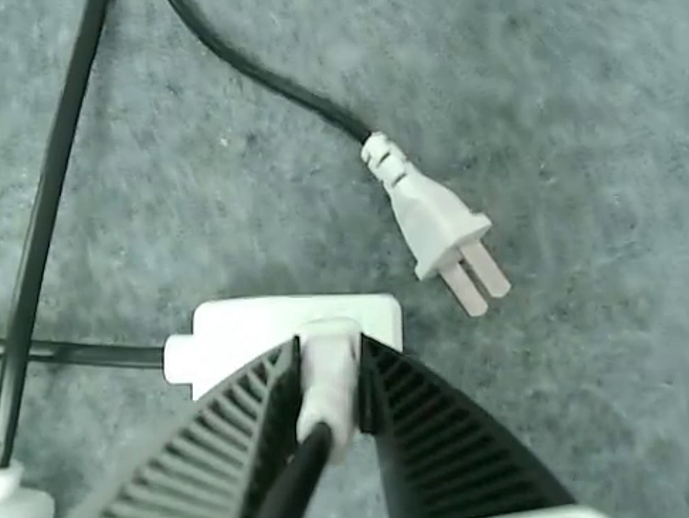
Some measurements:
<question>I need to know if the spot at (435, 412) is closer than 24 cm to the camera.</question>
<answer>yep</answer>
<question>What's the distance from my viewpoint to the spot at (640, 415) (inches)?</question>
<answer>6.7 in</answer>
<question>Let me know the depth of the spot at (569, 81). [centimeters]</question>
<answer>17.6 cm</answer>
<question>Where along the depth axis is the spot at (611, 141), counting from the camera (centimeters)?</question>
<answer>17.5 cm</answer>
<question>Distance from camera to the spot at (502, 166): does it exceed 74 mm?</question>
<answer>yep</answer>
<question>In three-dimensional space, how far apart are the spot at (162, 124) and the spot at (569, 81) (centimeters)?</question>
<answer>11.2 cm</answer>
